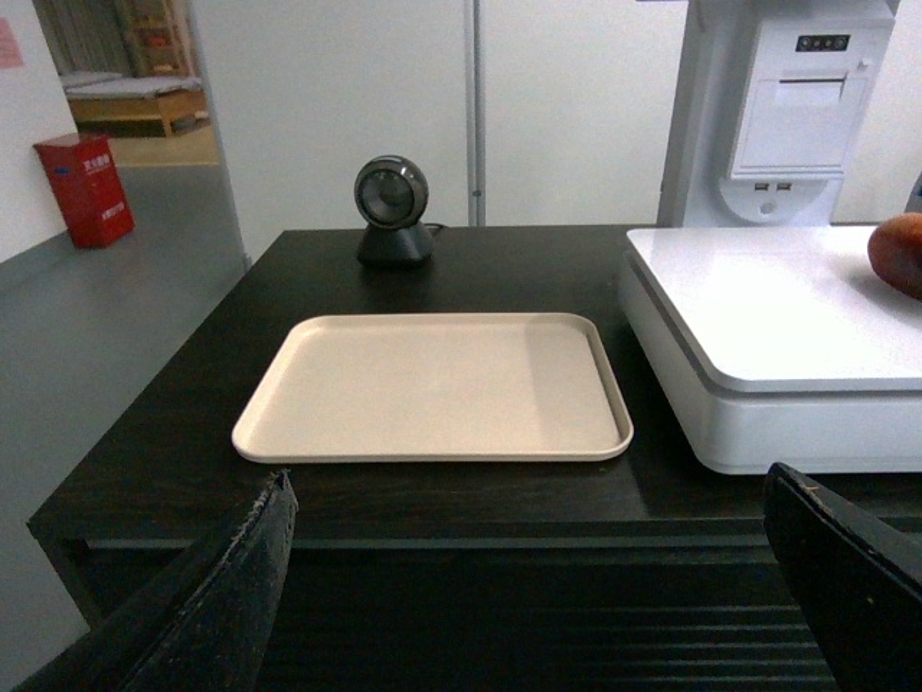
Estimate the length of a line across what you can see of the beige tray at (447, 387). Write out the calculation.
Actual size ≈ 30.3 cm
Edge pixels: (256, 389), (616, 386)
Apparent size = √((616 − 256)² + (389 − 386)²) = 360 px
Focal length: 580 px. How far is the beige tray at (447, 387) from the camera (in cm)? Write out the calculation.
Depth = focal length × actual size / apparent size = 580 × 30.3 / 360 = 48.8 cm
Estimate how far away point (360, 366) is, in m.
0.540
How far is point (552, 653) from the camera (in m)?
0.421
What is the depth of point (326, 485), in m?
0.408
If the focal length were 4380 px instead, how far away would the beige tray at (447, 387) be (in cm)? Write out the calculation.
Depth = focal length × actual size / apparent size = 4380 × 30.3 / 360 = 368.6 cm
